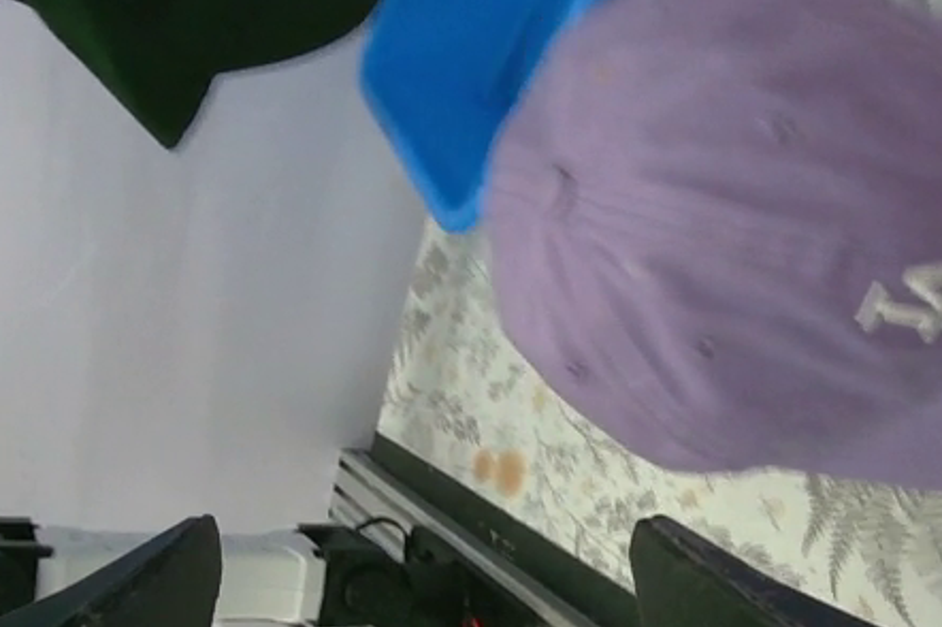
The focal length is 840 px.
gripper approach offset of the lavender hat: 11.4 cm
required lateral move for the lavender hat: right
